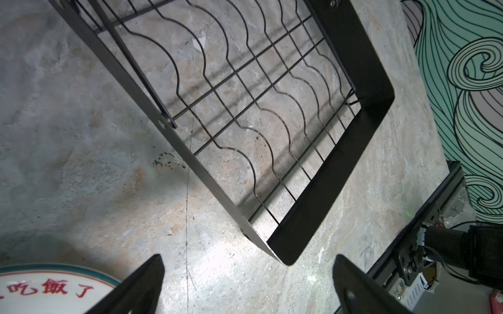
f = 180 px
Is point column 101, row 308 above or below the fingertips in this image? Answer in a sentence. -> In the image, point column 101, row 308 is below the fingertips.
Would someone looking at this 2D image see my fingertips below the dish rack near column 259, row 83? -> Yes.
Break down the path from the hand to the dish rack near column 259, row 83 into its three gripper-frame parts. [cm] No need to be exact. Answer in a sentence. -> Expressed in the hand's own frame, the displacement to the dish rack is 1 cm right, 7 cm up and 18 cm forward.
